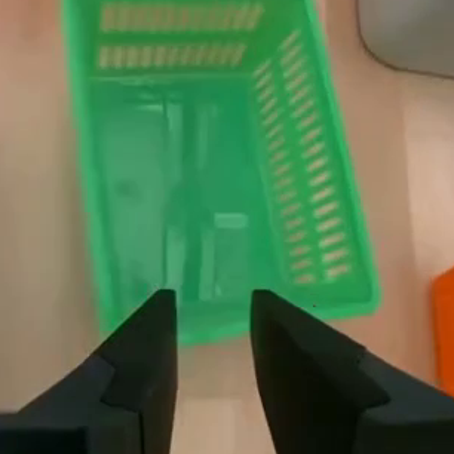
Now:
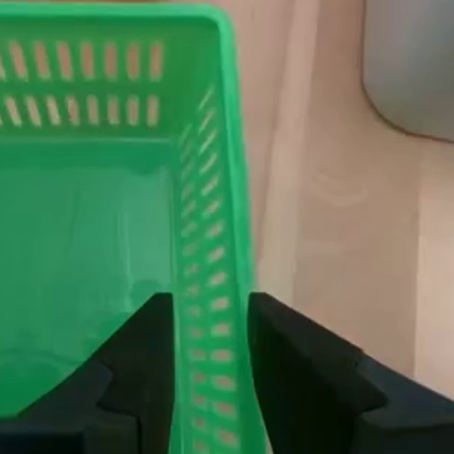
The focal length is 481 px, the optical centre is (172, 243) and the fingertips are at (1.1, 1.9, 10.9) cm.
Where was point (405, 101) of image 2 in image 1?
[392, 44]
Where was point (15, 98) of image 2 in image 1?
[152, 46]
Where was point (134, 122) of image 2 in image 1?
[223, 62]
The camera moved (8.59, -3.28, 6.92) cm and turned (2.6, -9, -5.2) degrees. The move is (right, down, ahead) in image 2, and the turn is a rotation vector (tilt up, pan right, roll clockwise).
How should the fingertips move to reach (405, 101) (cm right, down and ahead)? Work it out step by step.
Same point in image 1: (392, 44)
Lens distortion: small
With the camera's turn undone = (392, 44) rotated by (-2.6, 9, 5.2) degrees = (504, 78)
Disparity in x = 504 - 405 = 99 px
Pixels from centre = 504 - 172 = 332 px
Depth = (focal length * move right - pixels from centre * move ahead) / disparity = (481 * 8.59 - 332 * 6.92) / 99 = (4131.79 - 2297.44) / 99 = 1834.35 / 99 = 18.5 cm
Right of the camera = (x - centre x) * depth / focal length = (405 - 172) * 18.5 / 481 = 9.0 cm
Down from the camera = (y - centre y) * depth / focal length = (101 - 243) * 18.5 / 481 = -5.5 cm
From the fingertips = (right, down, depth) - fingertips = (9.0, -5.5, 18.5) - (1.1, 1.9, 10.9) = (7.9, -7.4, 7.6) cm
Between the fingers? no
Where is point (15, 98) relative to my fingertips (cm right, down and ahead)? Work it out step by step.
Same point in image 1: (152, 46)
Lens distortion: small
With the camera's turn undone = (152, 46) rotated by (-2.6, 9, 5.2) degrees = (244, 72)
Disparity in x = 244 - 15 = 229 px
Pixels from centre = 244 - 172 = 72 px
Depth = (focal length * move right - pixels from centre * move ahead) / disparity = (481 * 8.59 - 72 * 6.92) / 229 = (4131.79 - 498.24) / 229 = 3633.55 / 229 = 15.9 cm
Right of the camera = (x - centre x) * depth / focal length = (15 - 172) * 15.9 / 481 = -5.2 cm
Down from the camera = (y - centre y) * depth / focal length = (98 - 243) * 15.9 / 481 = -4.8 cm
From the fingertips = (right, down, depth) - fingertips = (-5.2, -4.8, 15.9) - (1.1, 1.9, 10.9) = (-6.3, -6.7, 5.0) cm
Between the fingers? no
